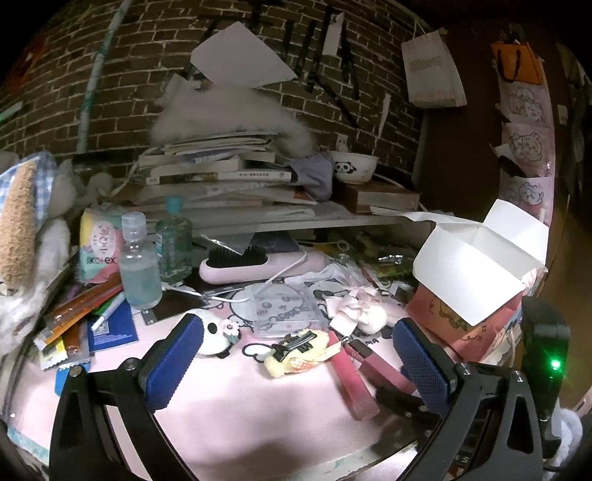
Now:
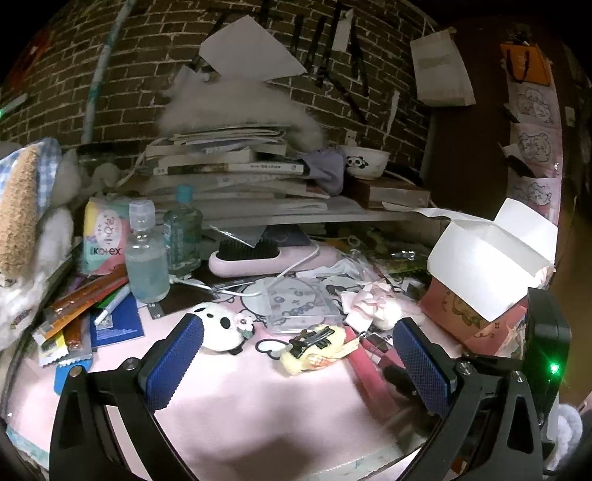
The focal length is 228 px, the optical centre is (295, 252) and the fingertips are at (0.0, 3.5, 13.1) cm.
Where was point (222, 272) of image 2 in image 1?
[212, 279]
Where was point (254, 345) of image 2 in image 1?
[240, 349]
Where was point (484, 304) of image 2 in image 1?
[467, 308]
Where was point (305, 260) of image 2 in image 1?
[293, 266]
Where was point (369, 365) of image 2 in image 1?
[351, 369]
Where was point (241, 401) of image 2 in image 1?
[229, 403]
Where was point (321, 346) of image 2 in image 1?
[302, 350]
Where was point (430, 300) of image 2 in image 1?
[417, 303]
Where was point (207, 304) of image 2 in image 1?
[196, 310]
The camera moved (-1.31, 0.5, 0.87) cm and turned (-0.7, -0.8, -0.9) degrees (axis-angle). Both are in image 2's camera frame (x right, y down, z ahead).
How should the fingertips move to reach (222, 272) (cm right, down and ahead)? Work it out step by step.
In image 1: (212, 279)
Lens distortion: small
With the camera's turn undone = (212, 279) rotated by (0.7, 0.8, 0.9) degrees = (215, 275)
Parallax in x = 215 - 222 = -7 px, too small to triangulate
Depth: about 27.0 cm
Right of the camera: about -9.0 cm
Down from the camera: about 2.5 cm
Offset = (right, down, depth) - fingertips = (-9.0, 2.5, 27.0) - (0.0, 3.5, 13.1) = (-9.0, -1.0, 13.9) cm
Is that point where the fingertips would close? no
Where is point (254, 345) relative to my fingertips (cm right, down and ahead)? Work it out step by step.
In image 1: (240, 349)
Lens distortion: too large to triangulate
Depth: about 19.6 cm
Right of the camera: about -3.8 cm
Down from the camera: about 8.6 cm
Offset = (right, down, depth) - fingertips = (-3.8, 8.6, 19.6) - (0.0, 3.5, 13.1) = (-3.8, 5.1, 6.5) cm
Is that point where the fingertips would close? no
